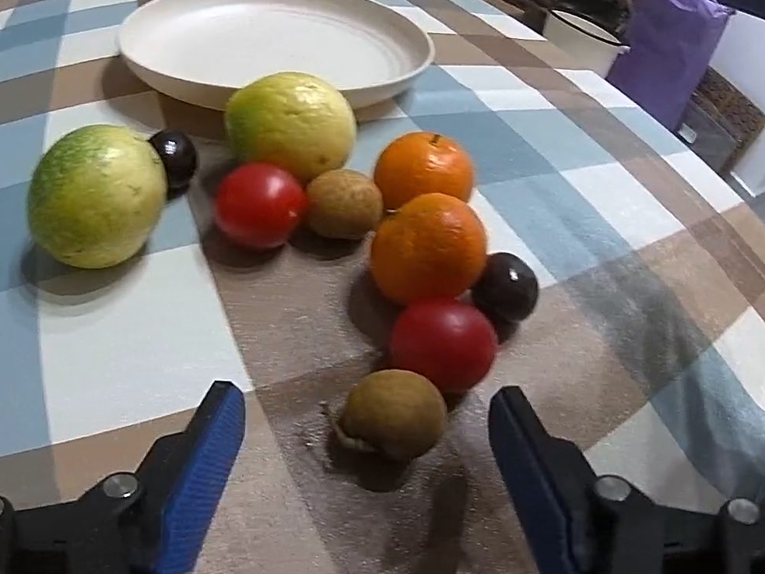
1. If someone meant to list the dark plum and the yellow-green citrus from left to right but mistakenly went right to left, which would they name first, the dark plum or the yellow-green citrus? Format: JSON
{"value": "the dark plum"}
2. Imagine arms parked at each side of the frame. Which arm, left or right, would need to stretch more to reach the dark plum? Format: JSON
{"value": "left"}
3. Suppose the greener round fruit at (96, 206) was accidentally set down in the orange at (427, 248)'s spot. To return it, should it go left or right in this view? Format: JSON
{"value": "left"}
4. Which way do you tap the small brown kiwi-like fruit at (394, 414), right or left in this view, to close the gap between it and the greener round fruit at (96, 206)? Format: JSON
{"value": "left"}
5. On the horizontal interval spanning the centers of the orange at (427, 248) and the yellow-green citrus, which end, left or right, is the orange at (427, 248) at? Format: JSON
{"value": "right"}
